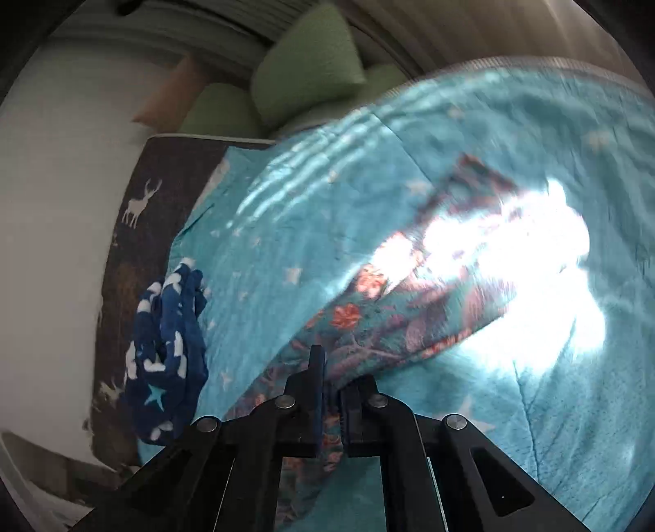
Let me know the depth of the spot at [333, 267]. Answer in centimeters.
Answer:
About 19.7 cm
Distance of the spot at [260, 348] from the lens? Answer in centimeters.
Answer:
About 22.5 cm
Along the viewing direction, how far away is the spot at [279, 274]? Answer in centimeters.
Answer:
About 26.1 cm
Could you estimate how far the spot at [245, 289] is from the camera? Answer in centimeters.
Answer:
About 31.1 cm
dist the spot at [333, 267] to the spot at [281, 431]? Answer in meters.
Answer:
About 0.144 m
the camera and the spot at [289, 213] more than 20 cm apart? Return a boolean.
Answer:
True
